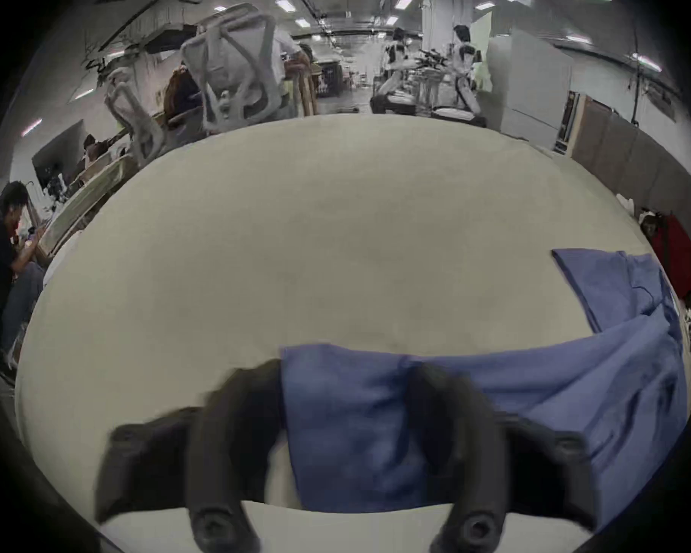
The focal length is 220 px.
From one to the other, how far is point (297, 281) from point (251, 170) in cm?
25.4

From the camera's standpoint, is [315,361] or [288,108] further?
[288,108]

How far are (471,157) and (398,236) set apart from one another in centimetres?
30.0

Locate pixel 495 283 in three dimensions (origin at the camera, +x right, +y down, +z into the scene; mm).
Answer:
(113, 6, 138)

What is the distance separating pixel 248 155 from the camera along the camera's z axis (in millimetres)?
355

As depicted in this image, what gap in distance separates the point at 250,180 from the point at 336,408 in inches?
11.61

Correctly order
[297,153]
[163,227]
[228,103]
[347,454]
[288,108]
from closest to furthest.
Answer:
[347,454] → [163,227] → [297,153] → [228,103] → [288,108]

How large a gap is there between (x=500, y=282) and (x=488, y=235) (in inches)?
2.26

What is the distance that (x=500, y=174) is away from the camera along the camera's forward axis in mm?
271

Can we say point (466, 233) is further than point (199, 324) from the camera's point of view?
Yes

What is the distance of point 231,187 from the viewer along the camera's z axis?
25.9 cm

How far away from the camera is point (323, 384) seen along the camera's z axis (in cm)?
9.4

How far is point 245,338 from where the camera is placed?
0.121 meters

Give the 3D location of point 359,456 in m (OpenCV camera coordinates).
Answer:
(0.006, 0.082, 0.076)

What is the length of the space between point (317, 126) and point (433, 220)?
46.7cm

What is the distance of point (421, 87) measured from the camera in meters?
2.530

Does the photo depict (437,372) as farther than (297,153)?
No

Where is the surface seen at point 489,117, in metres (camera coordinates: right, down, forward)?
(2.035, -2.243, 2.031)

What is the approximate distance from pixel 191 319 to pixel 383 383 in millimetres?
136

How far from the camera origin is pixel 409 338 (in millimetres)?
118

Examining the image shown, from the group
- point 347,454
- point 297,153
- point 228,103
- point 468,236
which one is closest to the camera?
point 347,454

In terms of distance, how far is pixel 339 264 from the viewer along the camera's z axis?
156 millimetres

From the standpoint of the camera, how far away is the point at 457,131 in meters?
0.459
